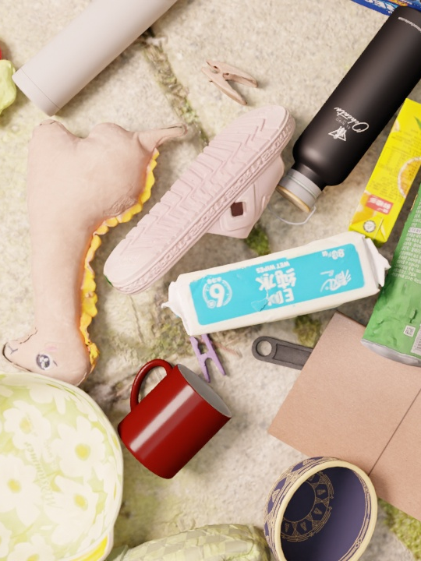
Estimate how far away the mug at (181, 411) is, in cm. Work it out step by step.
Opposite edges: (201, 377), (129, 451)
Real size ≈ 9.9 cm
Size in pixels = √((201 - 129)² + (451 - 377)²) = 103 px
Focal length ≈ 720 px
Depth = focal length × real size / size in pixels = 720 × 9.9 / 103 = 69.2 cm
